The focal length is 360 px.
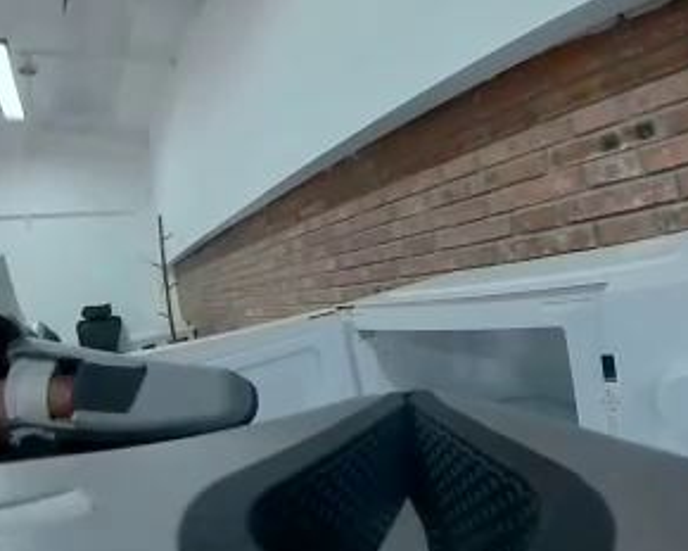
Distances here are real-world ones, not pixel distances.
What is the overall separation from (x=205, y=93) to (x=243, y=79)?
2.234 ft

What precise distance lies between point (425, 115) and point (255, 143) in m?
0.891

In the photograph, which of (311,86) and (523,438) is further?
(311,86)

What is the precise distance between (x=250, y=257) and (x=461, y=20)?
1.696 m

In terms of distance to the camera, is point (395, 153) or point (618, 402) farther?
point (395, 153)

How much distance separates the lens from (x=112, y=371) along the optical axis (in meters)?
0.139

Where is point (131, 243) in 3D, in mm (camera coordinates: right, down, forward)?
(-2439, -303, 3960)

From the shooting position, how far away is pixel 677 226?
47.0 cm

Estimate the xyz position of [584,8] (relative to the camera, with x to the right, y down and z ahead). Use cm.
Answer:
(40.5, -46.0, 42.5)

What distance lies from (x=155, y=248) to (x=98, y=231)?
0.665m

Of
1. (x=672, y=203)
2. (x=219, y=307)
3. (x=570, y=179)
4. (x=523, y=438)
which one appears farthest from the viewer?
(x=219, y=307)

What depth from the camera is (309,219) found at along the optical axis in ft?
4.828

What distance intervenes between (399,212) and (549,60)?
58.9cm

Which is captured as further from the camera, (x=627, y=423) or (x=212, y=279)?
(x=212, y=279)

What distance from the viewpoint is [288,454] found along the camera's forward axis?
0.082m

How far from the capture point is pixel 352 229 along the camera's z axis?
1249mm

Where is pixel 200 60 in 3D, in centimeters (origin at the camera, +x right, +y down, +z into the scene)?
(-103.5, -141.0, 216.5)

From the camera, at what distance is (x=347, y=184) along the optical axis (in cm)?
123.4

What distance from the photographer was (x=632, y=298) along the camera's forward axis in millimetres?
180

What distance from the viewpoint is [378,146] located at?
107.1 centimetres

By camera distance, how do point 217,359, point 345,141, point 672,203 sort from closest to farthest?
point 217,359, point 672,203, point 345,141

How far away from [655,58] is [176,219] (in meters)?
3.290

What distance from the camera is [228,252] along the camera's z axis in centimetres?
236.4
